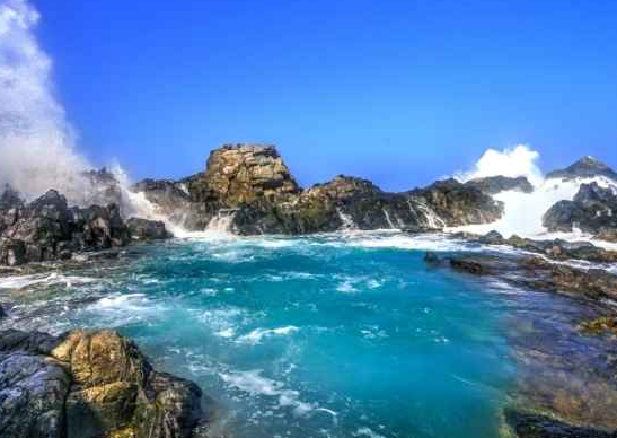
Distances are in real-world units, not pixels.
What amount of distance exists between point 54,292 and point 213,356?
1273 cm

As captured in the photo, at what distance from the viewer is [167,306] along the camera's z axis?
67.2 feet

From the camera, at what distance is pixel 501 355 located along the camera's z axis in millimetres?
15014

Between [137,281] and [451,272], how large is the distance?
61.8 feet

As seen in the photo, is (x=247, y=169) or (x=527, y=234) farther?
(x=247, y=169)

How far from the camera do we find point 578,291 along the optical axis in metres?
22.6

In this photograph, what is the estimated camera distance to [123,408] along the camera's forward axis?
9668mm

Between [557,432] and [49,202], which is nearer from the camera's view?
[557,432]

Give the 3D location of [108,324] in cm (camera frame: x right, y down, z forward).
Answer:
(-796, 420, 1735)

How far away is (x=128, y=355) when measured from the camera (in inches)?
417

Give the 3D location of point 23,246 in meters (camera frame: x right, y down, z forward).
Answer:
(-21.28, 2.07, 31.87)

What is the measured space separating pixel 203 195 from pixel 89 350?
51.1 meters

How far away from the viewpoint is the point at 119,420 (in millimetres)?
9509

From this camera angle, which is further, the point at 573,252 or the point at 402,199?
the point at 402,199

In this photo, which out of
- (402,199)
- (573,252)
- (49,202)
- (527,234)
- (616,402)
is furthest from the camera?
(402,199)

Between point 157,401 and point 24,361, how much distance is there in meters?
2.99

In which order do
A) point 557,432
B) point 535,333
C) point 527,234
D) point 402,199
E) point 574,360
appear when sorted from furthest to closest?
point 402,199 → point 527,234 → point 535,333 → point 574,360 → point 557,432

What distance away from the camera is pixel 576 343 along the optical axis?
52.0 ft

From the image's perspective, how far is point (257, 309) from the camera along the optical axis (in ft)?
66.8

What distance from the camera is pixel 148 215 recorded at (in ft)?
186

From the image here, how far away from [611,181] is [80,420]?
89.0 meters

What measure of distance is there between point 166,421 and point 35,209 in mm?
34956

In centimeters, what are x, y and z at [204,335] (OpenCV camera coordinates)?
(-386, 431, 1643)
